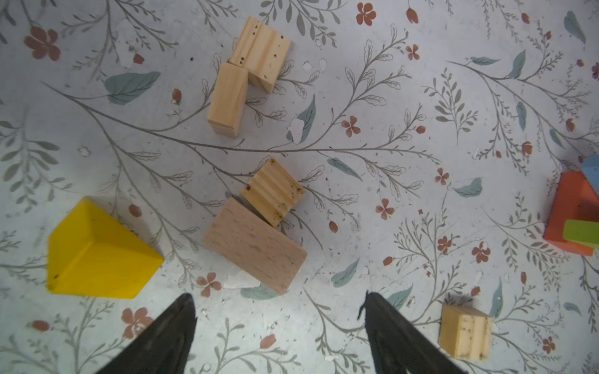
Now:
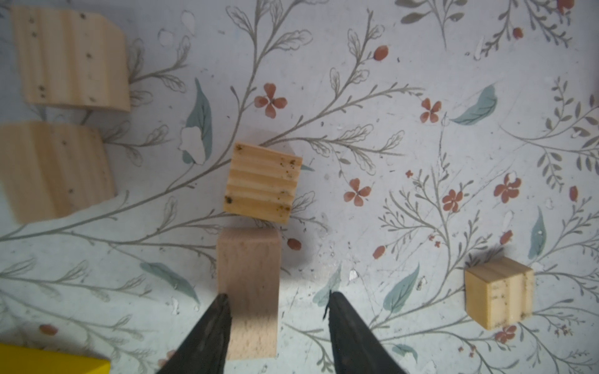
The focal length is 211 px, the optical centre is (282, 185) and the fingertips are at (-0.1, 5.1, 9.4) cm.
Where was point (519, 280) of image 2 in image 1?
[482, 321]
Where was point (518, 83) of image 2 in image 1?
[495, 184]
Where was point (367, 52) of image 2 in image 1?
[413, 126]
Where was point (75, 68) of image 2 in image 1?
[265, 57]
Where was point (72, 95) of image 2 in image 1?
[256, 69]
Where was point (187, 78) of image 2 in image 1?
[309, 92]
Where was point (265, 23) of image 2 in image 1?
[363, 84]
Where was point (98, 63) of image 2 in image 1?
[277, 61]
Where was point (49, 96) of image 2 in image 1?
[244, 64]
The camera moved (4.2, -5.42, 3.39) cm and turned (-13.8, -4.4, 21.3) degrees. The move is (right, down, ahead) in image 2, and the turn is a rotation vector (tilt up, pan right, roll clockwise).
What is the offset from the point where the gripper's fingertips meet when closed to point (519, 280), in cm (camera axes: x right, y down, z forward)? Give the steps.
In image 1: (482, 321)
Lens distortion: small
Without the rotation = (482, 321) rotated by (13.8, 4.4, -21.3) degrees = (525, 186)
Disparity in y = 186 - 280 = -94 px
Pixels from centre = 186 - 185 = 1 px
Depth = (focal length * move down - pixels from centre * move ahead) / disparity = (211 * (-5.42) - 1 * 3.39) / (-94) = (-1143.62 - 3.39) / (-94) = -1147.01 / (-94) = 12.2 cm
Right of the camera ~ 13.8 cm
Down from the camera ~ 5.1 cm
Offset = (right, down, depth) - fingertips = (13.8, 5.1, 12.2) - (-0.1, 5.1, 9.4) = (13.9, 0.0, 2.8) cm
Between the fingers? no
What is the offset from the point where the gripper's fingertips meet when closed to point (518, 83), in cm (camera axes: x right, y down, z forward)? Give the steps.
In image 1: (495, 184)
Lens distortion: small, but non-square pixels can throw off triangulation
Depth ~ 11.3 cm
Right of the camera ~ 12.8 cm
Down from the camera ~ -5.1 cm
Offset = (right, down, depth) - fingertips = (12.8, -5.1, 11.3) - (-0.1, 5.1, 9.4) = (12.9, -10.2, 1.9) cm
Between the fingers? no
